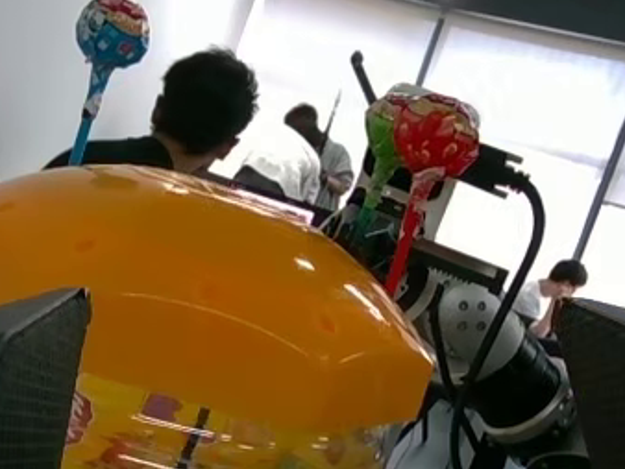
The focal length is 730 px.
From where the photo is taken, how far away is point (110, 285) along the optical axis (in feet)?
0.486

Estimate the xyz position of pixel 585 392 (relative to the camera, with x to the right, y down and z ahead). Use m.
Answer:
(0.036, 0.021, 0.097)

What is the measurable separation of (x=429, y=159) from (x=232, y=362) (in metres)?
0.127

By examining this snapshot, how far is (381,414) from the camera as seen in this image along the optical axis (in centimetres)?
17.0

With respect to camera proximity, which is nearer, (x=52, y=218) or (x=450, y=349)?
(x=52, y=218)

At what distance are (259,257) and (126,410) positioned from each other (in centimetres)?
4.5

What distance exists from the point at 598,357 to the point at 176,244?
96 mm

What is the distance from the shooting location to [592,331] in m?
0.095

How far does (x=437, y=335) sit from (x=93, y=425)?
0.287 metres

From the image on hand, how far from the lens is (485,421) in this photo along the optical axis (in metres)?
0.452

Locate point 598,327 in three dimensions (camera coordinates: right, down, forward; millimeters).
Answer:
(36, 12, 94)

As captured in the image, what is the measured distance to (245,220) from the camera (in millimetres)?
180

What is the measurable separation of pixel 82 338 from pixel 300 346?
0.063 m

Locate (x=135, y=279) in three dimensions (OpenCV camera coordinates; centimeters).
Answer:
(-3.7, 1.0, 15.0)

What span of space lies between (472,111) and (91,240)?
15.0 centimetres

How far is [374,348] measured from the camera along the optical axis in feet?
0.554

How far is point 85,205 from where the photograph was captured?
0.167m

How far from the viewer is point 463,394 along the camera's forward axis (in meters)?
0.420

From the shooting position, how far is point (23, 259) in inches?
6.01
